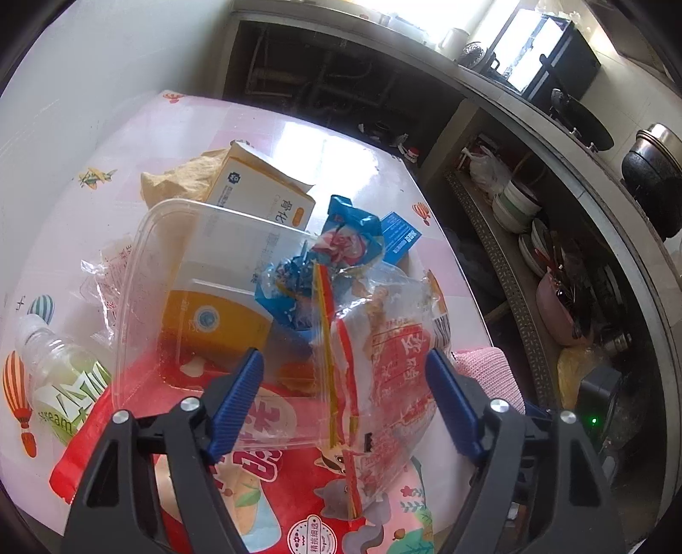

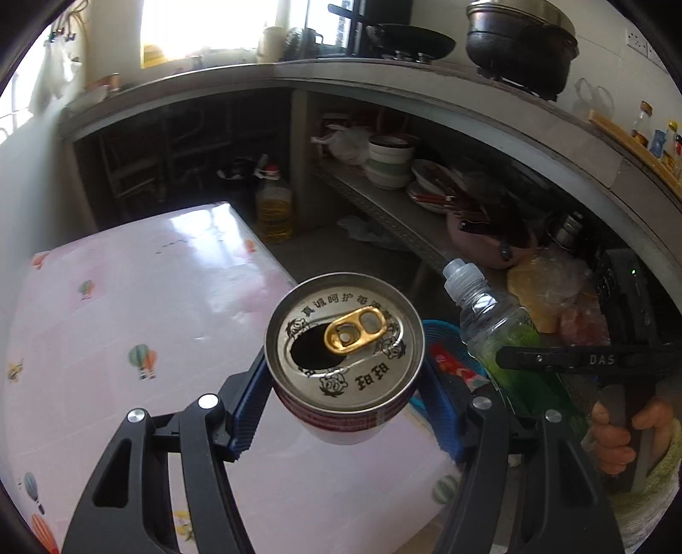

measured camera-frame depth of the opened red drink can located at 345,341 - 9.5 cm.
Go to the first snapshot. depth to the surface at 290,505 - 9.0 cm.
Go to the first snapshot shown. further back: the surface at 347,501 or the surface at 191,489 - The surface at 347,501.
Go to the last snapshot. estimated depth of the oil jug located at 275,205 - 103.9 cm.
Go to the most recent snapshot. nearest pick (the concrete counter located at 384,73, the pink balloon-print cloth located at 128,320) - The pink balloon-print cloth.
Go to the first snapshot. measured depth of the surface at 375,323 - 11.1 cm.
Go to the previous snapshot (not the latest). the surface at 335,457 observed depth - 13.0 cm.
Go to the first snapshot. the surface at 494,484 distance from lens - 4.0 cm.
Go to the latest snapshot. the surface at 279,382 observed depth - 8.3 cm.
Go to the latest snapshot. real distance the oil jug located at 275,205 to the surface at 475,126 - 85.3 cm.
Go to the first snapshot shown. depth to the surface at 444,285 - 31.5 cm.
